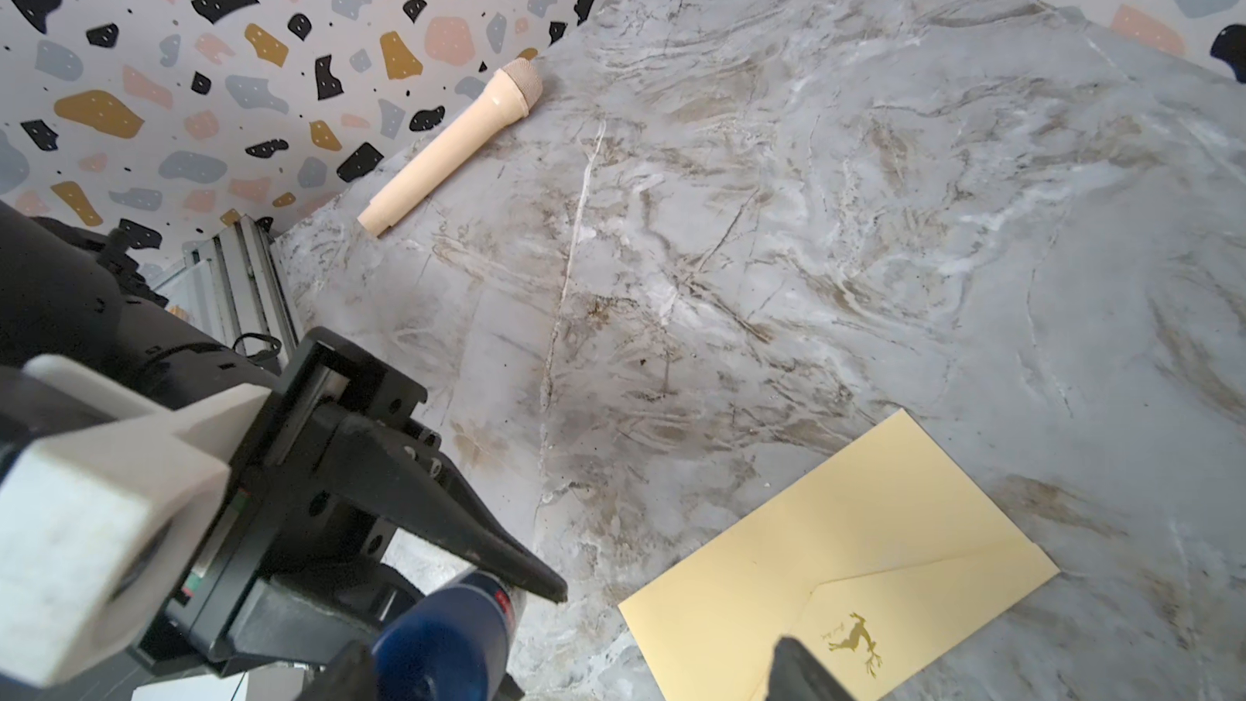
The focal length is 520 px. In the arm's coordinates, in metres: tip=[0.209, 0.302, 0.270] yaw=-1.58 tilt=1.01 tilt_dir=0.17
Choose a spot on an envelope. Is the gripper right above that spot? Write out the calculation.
Envelope: at (886, 551)
Going straight down, the gripper lands at: (684, 677)
Offset right in the image ≈ 0.124 m
Offset up in the image ≈ 0.059 m
Image right, in the arm's axes = (cos(yaw), sin(yaw)) = (cos(-1.58), sin(-1.58)) = (-0.009, -1.000)
Image up, in the arm's axes = (-sin(yaw), cos(yaw)) = (1.000, -0.009)
Move = offset right × image right + offset up × image up = 0.124 × (-0.009, -1.000) + 0.059 × (1.000, -0.009) = (0.058, -0.125) m
Target = tip + move = (0.209, 0.302) + (0.058, -0.125) = (0.267, 0.177) m
Length of the move = √(0.058² + (-0.125)²) = 0.138 m
Lined up (within 0.02 m)? 0.138 ≥ 0.02, so no
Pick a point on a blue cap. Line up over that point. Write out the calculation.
Blue cap: at (439, 674)
Going straight down, the gripper lands at: (684, 677)
Offset right in the image ≈ -0.025 m
Offset up in the image ≈ -0.001 m
Image right, in the arm's axes = (cos(yaw), sin(yaw)) = (cos(-1.58), sin(-1.58)) = (-0.009, -1.000)
Image up, in the arm's axes = (-sin(yaw), cos(yaw)) = (1.000, -0.009)
Move = offset right × image right + offset up × image up = -0.025 × (-0.009, -1.000) + (-0.001) × (1.000, -0.009) = (-0.001, 0.025) m
Target = tip + move = (0.209, 0.302) + (-0.001, 0.025) = (0.208, 0.327) m
Length of the move = √((-0.001)² + 0.025²) = 0.025 m
Lined up already (within 0.02 m)? 0.025 ≥ 0.02, so no
